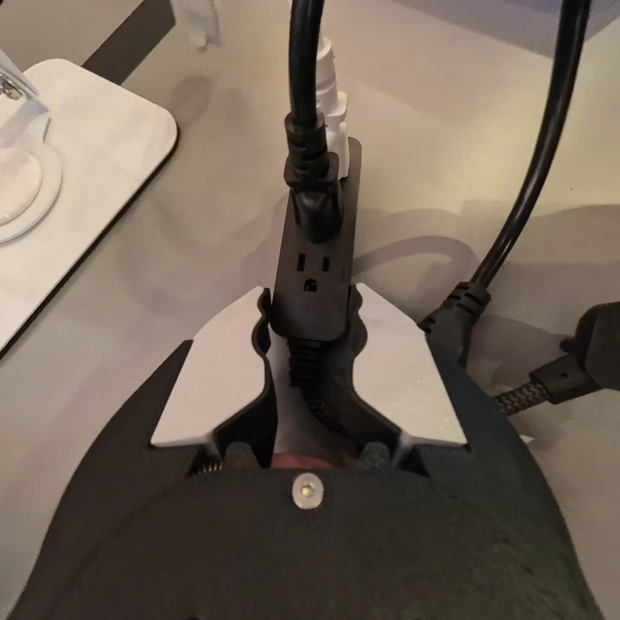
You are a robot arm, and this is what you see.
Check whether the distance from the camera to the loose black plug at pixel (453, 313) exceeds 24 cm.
no

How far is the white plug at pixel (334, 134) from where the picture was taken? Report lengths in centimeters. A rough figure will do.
12 cm

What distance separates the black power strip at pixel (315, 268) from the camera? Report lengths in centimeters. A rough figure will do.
13 cm

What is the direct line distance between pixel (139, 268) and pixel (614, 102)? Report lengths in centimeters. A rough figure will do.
32 cm

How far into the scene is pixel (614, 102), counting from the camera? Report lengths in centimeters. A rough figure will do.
17 cm

